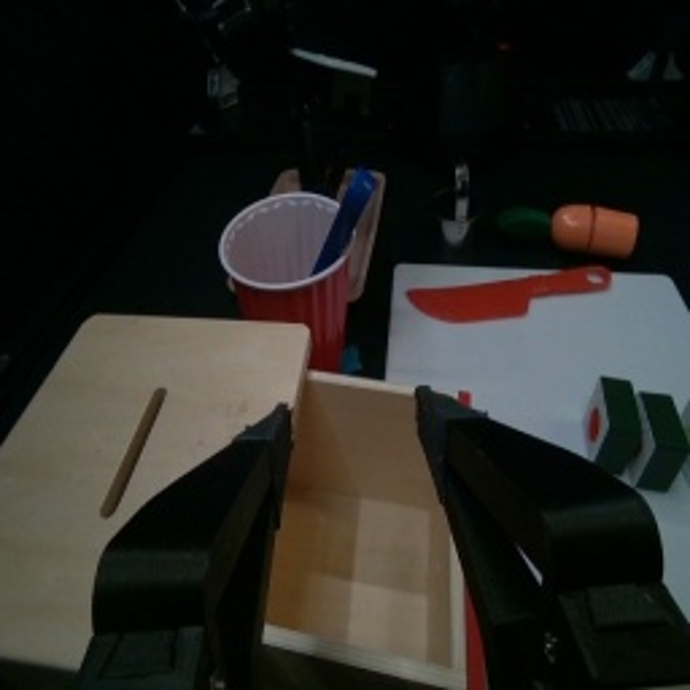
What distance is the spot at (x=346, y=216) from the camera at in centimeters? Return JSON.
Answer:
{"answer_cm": 23.7}
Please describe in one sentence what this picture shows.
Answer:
A dark gripper is positioned over an open wooden box on a dark surface, with a red cup holding a blue object, a white board bearing a red toy knife and dark green sushi-like pieces, and an orange toy vegetable nearby.
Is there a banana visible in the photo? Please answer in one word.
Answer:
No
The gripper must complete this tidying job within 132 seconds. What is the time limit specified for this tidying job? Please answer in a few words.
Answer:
132 seconds
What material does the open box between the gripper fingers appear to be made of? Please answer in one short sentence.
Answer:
The box appears to be made of pale wood.
